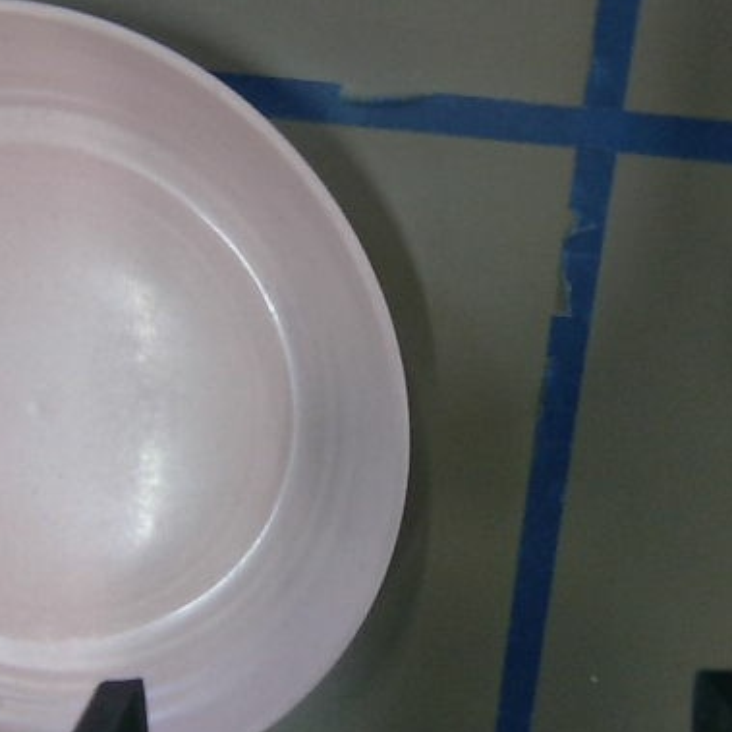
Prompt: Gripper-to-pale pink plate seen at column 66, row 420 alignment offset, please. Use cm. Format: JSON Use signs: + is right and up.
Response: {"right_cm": -8.9, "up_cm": 3.5}

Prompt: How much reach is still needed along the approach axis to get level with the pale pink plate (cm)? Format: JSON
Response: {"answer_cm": 8.7}

